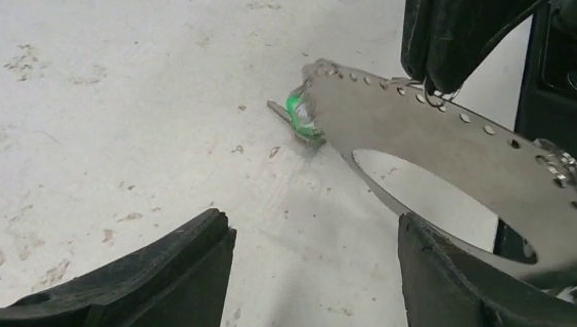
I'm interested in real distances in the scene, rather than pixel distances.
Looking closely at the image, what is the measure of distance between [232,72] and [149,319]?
279mm

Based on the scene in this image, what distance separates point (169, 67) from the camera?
1.121 feet

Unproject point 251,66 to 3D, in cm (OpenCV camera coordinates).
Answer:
(-2.8, -7.5, 34.9)

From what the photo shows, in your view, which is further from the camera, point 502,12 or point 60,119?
point 60,119

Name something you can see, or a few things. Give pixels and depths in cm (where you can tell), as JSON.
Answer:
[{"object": "flat grey metal keyring", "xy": [469, 158]}, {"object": "white table", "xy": [80, 40], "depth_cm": 35.1}, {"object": "shiny green plastic tag", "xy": [305, 117]}]

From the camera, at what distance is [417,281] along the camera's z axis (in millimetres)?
110

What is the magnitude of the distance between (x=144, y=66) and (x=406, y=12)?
25.2 centimetres

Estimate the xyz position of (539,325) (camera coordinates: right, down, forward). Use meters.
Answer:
(0.028, 0.018, 0.046)

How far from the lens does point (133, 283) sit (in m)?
0.085

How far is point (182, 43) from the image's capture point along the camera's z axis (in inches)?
14.10

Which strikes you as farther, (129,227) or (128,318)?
(129,227)

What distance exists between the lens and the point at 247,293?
0.805 ft

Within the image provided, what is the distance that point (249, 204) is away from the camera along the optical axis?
0.912 ft

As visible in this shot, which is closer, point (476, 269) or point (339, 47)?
point (476, 269)

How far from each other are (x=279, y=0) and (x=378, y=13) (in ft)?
0.296

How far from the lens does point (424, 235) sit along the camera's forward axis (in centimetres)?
11.1

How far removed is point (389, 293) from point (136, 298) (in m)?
0.197

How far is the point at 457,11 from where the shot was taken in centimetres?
12.0
